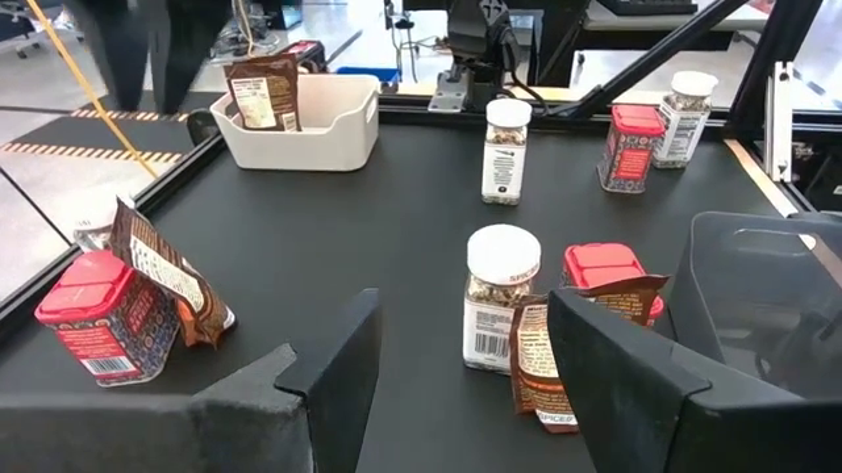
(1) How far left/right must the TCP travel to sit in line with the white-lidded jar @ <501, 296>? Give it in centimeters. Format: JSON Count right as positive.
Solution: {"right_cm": 4}
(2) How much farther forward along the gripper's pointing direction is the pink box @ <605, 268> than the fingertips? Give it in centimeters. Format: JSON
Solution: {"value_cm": 16}
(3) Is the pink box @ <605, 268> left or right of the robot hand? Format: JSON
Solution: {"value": "right"}
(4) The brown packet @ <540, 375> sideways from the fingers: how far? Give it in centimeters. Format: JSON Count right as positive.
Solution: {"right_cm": 6}
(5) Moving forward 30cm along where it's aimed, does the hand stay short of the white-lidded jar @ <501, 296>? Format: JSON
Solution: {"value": false}
